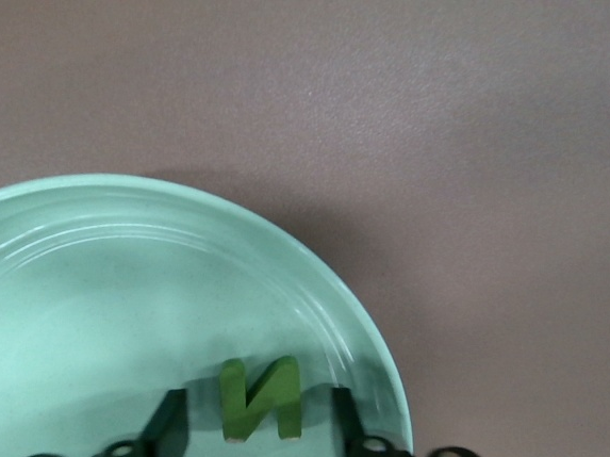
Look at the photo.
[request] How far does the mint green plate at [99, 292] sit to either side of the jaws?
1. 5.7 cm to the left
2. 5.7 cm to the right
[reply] 1
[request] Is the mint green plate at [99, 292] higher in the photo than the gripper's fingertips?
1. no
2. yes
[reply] 2
